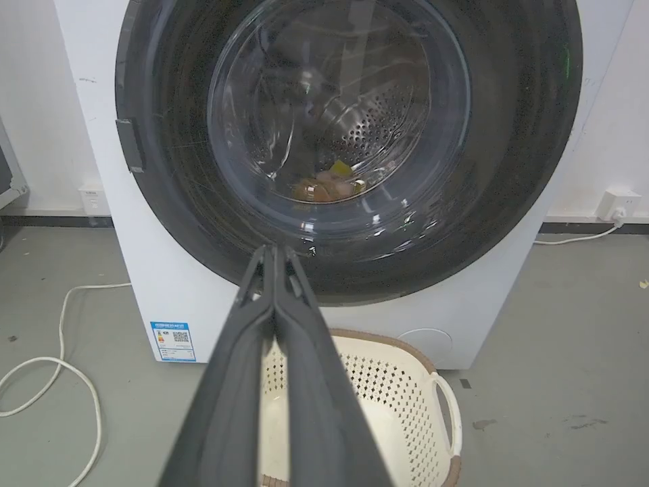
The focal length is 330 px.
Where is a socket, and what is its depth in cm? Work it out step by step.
Pixel: (619, 198)
Opposite edges: (610, 221), (626, 189)
Apparent size = √((626 − 610)² + (221 − 189)²) = 36 px
True size ≈ 10.6 cm
Distance = focal length × true size ÷ apparent size = 330 × 10.6 ÷ 36 = 97.2 cm
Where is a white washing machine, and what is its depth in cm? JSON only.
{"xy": [343, 129], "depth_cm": 43.5}
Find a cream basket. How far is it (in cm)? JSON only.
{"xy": [397, 381], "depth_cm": 56.0}
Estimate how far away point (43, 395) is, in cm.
62.8
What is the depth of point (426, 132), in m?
0.423
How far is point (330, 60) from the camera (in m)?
0.388
